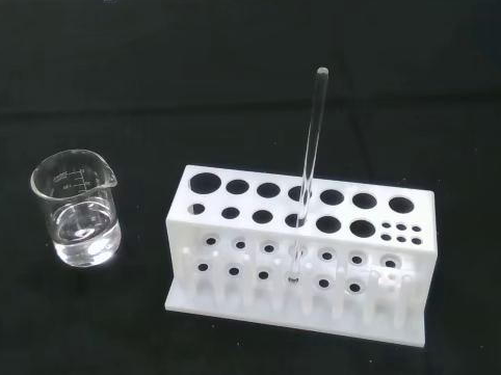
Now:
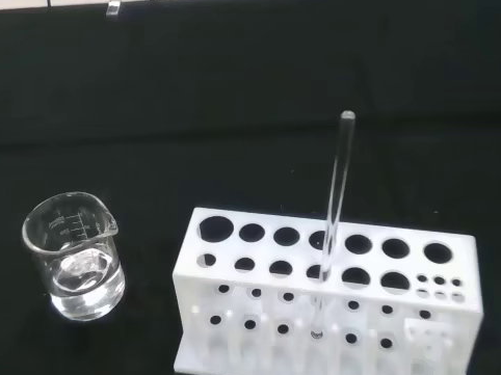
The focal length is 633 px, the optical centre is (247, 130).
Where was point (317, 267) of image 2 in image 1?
[294, 216]
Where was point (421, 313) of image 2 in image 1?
[385, 258]
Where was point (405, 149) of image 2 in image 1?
[379, 124]
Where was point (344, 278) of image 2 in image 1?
[318, 225]
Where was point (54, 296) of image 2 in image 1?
[57, 244]
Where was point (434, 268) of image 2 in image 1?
[397, 217]
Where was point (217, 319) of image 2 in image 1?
[205, 266]
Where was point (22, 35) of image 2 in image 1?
[23, 16]
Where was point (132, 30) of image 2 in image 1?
[128, 14]
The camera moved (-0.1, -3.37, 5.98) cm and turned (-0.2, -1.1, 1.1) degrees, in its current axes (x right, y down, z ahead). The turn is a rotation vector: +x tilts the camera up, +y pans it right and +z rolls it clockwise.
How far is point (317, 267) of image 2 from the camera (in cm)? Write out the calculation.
Match in image 1: (294, 216)
Lens distortion: small
Without the rotation = (294, 216) rotated by (0.2, 1.1, -1.1) degrees = (308, 213)
Disparity in y = 213 - 267 = -54 px
Pixels from centre = 213 - 130 = 83 px
Depth = (focal length × move down - pixels from centre × move ahead) / disparity = (633 × (-3.37) - 83 × 5.98) / (-54) = (-2133.21 - 496.34) / (-54) = -2629.55 / (-54) = 48.7 cm
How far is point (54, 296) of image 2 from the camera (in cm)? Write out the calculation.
Match in image 1: (57, 244)
Lens distortion: small
Without the rotation = (57, 244) rotated by (0.2, 1.1, -1.1) degrees = (72, 245)
Disparity in y = 245 - 296 = -51 px
Pixels from centre = 245 - 130 = 115 px
Depth = (focal length × move down - pixels from centre × move ahead) / disparity = (633 × (-3.37) - 115 × 5.98) / (-51) = (-2133.21 - 687.7) / (-51) = -2820.91 / (-51) = 55.3 cm
